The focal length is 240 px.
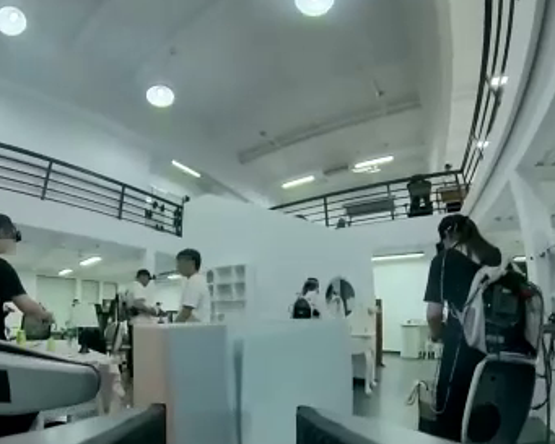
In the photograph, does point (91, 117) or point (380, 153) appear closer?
point (91, 117)

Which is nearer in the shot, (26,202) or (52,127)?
(26,202)

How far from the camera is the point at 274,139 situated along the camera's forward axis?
722.5cm

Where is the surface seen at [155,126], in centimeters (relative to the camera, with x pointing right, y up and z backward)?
(-285.9, 249.4, -562.5)

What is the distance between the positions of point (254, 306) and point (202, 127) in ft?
16.32

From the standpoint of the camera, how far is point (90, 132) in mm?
4128

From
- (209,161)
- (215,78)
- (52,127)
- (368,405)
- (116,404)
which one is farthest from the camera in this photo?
(209,161)

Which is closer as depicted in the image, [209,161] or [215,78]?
[215,78]

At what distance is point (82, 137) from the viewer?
3953 millimetres

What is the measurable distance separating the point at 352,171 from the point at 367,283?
18.200ft

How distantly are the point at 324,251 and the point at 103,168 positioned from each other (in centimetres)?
446.8

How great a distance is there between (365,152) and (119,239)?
7.14 metres

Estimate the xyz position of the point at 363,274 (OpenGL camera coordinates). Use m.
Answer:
(1.247, -0.700, -3.454)

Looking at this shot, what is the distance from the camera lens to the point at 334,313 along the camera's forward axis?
11.099 feet

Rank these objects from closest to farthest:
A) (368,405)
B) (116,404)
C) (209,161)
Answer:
1. (116,404)
2. (368,405)
3. (209,161)

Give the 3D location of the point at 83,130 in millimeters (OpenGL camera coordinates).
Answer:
(-3646, 2039, -3999)

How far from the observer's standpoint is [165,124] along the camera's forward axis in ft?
19.07

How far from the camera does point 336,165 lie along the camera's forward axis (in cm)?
838.1

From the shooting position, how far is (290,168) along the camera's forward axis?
8.57 metres

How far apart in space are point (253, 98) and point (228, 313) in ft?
15.97

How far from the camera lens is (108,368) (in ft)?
3.53

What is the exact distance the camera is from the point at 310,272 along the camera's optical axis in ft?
12.33

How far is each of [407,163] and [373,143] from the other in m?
1.60
